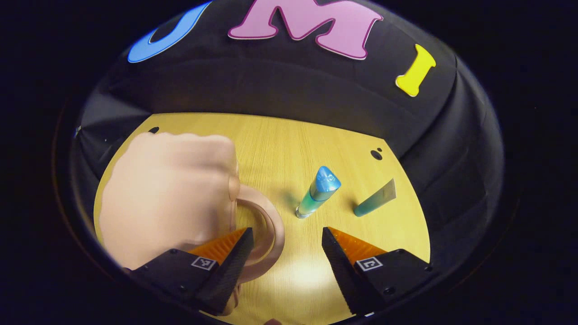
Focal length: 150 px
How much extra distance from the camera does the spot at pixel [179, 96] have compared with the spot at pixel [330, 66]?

5.8 centimetres.

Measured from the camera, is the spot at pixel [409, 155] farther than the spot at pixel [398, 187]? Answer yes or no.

Yes.

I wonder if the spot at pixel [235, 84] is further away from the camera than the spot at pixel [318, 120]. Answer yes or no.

No.

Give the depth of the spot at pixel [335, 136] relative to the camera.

48.6 centimetres.

